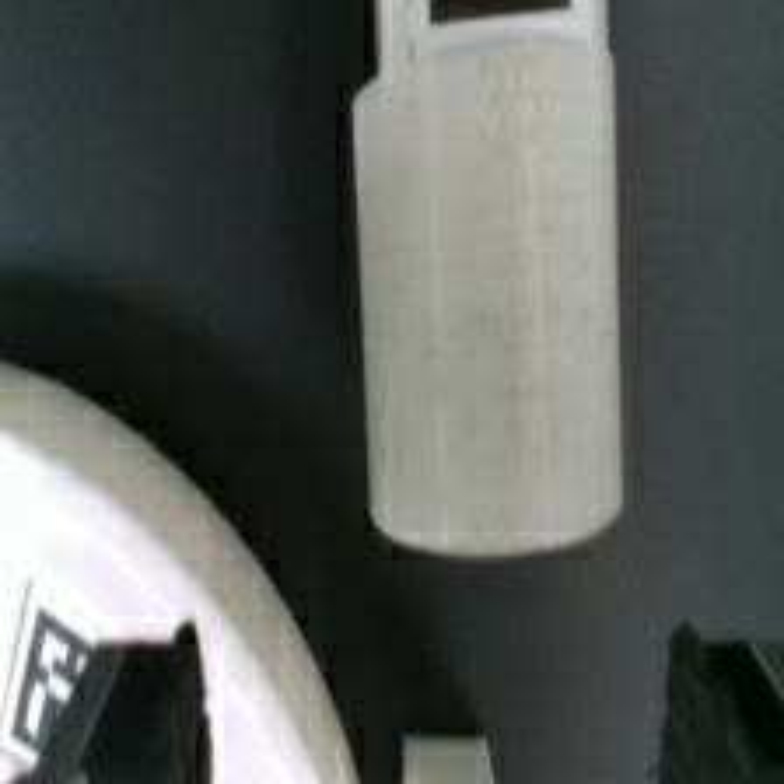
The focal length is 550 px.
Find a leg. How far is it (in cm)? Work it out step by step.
Location: (491, 299)
Edge pixels: (363, 279), (619, 275)
Size in the image = √((619 - 363)² + (279 - 275)²) = 256 px
Actual size ≈ 3.7 cm
Depth = focal length × actual size / size in the image = 550 × 3.7 / 256 = 7.9 cm
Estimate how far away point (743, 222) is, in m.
0.119
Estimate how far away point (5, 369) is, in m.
0.106
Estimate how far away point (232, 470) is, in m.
0.121
